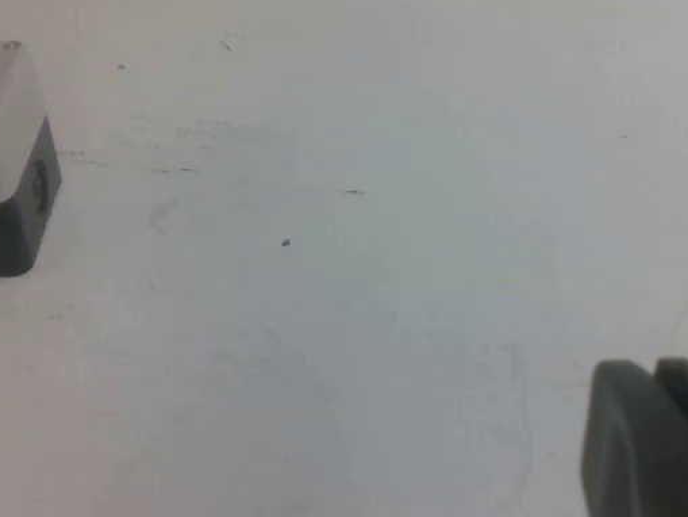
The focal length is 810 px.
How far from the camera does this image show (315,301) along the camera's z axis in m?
0.31

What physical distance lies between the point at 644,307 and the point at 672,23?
26.0 cm

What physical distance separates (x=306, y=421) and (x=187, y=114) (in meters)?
0.20

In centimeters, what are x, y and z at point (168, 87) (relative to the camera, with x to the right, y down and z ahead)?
(-9.3, -9.1, 43.3)

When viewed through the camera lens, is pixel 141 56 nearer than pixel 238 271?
No

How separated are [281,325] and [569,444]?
0.11 metres

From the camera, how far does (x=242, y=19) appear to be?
495mm

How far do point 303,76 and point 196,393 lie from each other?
22.2 cm

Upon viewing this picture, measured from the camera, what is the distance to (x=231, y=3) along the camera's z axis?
511mm

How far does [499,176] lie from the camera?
0.38 metres

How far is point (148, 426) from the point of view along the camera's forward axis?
0.27m

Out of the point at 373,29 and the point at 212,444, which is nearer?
the point at 212,444

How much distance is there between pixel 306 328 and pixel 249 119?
14.8 centimetres

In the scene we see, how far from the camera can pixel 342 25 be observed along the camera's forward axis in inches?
19.34

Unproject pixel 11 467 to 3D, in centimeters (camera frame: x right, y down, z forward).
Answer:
(-10.4, 6.5, 25.6)

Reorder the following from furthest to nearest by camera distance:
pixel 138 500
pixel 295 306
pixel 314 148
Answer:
pixel 314 148 → pixel 295 306 → pixel 138 500

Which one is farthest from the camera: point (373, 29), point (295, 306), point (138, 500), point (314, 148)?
point (373, 29)

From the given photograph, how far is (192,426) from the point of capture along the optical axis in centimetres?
26.8

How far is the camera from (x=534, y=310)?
0.31m

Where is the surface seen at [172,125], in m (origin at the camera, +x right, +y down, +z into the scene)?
(-0.085, -0.066, 0.406)

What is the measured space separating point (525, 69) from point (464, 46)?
40 mm

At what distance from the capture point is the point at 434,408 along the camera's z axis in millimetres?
275
